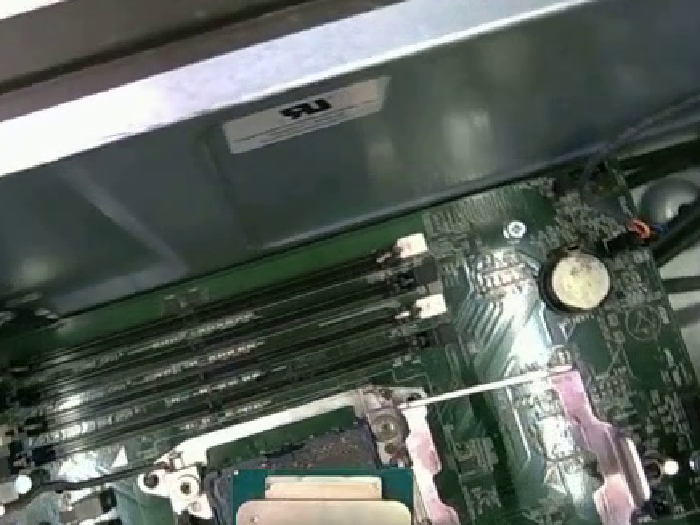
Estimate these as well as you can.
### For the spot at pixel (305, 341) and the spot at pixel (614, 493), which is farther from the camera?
The spot at pixel (305, 341)

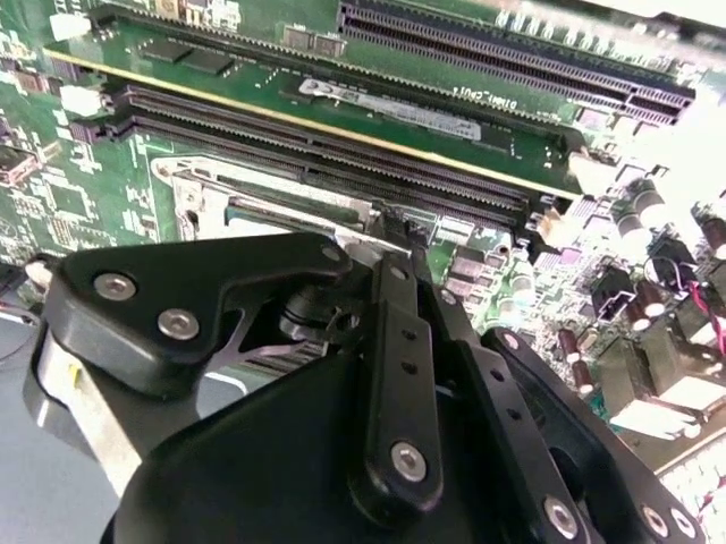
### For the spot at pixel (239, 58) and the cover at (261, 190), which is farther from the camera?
The cover at (261, 190)

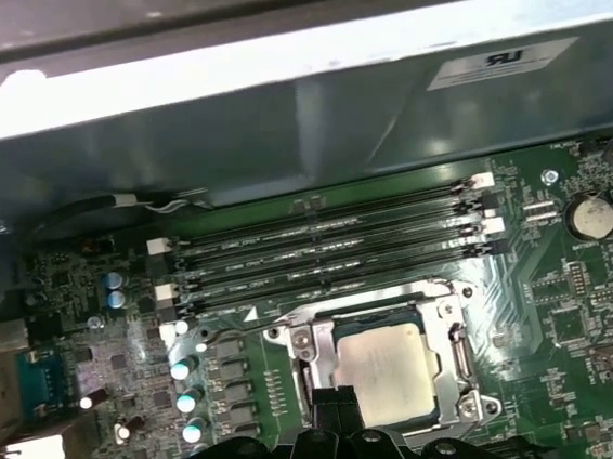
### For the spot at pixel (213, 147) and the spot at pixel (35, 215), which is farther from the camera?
The spot at pixel (35, 215)

